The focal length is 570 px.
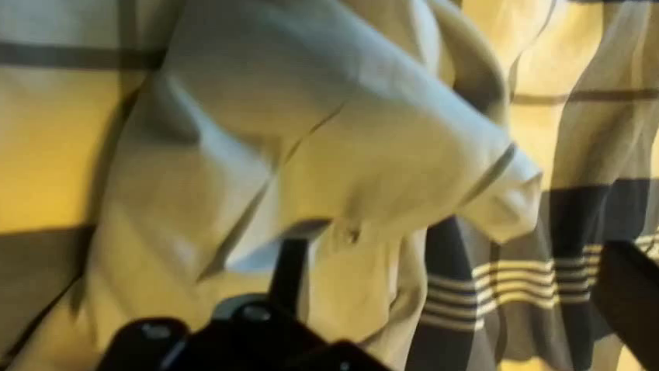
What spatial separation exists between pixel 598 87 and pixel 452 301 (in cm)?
22.3

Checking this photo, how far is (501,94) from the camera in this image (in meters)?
0.316

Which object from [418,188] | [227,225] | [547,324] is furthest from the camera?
[547,324]

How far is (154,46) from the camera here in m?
0.271

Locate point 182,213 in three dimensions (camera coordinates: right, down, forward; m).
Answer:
(-0.061, 0.012, 0.239)

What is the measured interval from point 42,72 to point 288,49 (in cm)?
10.5

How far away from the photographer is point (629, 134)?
49.2cm

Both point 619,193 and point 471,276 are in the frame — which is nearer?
point 471,276

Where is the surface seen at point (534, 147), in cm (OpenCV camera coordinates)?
(16.2, -3.0, 44.7)

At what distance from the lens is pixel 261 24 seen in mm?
251

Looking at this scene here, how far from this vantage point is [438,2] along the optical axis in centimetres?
30.1

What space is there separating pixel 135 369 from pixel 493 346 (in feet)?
1.349

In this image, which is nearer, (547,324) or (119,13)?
(119,13)

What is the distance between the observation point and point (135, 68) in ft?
0.877

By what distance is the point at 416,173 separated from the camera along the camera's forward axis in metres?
0.266

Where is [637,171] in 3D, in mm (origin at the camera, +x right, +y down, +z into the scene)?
(286, -13, 522)

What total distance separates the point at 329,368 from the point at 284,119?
172 mm

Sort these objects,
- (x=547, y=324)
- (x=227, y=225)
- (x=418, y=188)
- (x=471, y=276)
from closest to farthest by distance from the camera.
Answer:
(x=227, y=225), (x=418, y=188), (x=471, y=276), (x=547, y=324)

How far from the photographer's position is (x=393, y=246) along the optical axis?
1.000 feet

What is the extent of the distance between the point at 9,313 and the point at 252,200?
0.124 m

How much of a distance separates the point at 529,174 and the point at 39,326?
244 millimetres

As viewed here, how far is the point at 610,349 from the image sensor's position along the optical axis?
0.552 meters

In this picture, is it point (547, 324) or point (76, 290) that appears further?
point (547, 324)
